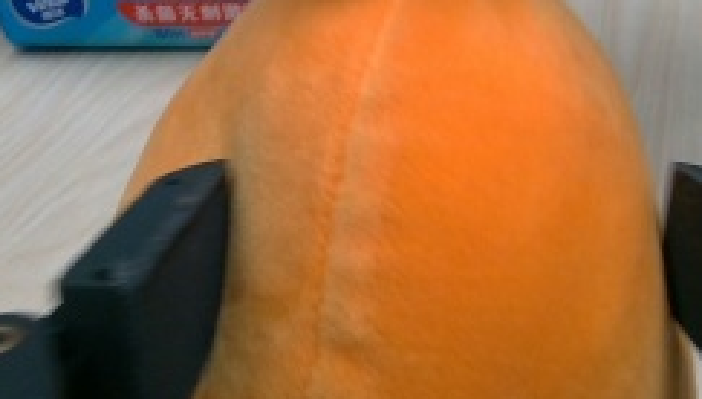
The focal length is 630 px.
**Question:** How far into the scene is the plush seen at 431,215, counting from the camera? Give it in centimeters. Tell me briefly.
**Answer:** Maybe 6.9 cm.

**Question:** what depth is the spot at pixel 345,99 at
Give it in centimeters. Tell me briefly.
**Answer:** 7.5 cm, roughly.

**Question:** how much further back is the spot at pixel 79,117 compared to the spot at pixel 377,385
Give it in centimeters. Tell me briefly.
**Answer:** Just about 19.7 cm.

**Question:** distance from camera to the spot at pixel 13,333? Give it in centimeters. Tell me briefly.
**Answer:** About 6.5 cm.

